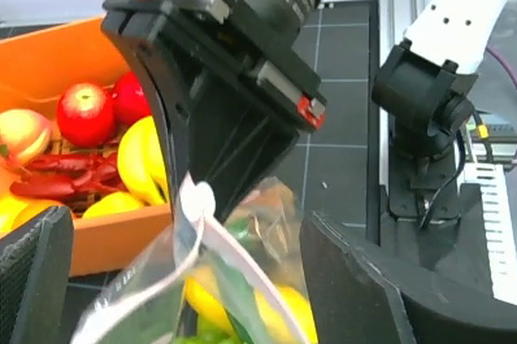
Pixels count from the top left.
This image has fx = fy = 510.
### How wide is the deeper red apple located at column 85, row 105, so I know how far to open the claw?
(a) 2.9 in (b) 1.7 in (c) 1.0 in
(a) 2.9 in

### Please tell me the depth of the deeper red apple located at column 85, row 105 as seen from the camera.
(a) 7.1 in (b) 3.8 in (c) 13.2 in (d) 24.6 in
(d) 24.6 in

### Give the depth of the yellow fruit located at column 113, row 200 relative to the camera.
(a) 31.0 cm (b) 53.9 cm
(b) 53.9 cm

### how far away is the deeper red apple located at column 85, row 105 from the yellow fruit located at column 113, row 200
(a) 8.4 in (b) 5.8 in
(b) 5.8 in

